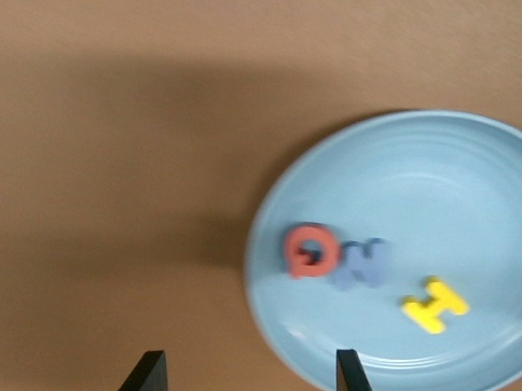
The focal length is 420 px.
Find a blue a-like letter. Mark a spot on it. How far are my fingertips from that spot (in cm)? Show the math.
Where the fingertips would meet: at (251, 364), depth ≈ 16.4 cm
Blue a-like letter: at (363, 262), depth ≈ 25.7 cm
Ahead = object depth - fingertip depth = 25.7 - 16.4 = 9.3 cm
Right of the fingertips ≈ 6.3 cm
Down from the fingertips ≈ -2.9 cm
Straight-line distance = √(ahead² + right² + down²) = √(9.3² + 6.3² + (-2.9)²) = 11.6 cm
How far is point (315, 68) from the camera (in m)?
0.231
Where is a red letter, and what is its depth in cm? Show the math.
Position in the image: (301, 264)
Edges: (285, 253), (339, 248)
Size in pixels = √((339 - 285)² + (253 - 248)²) = 54 px
Actual size ≈ 3.4 cm
Distance = focal length · actual size / size in pixels = 420 · 3.4 / 54 = 26.4 cm
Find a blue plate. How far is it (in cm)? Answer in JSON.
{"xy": [474, 206], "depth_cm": 24.7}
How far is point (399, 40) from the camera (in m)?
0.222
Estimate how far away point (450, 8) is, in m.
0.214
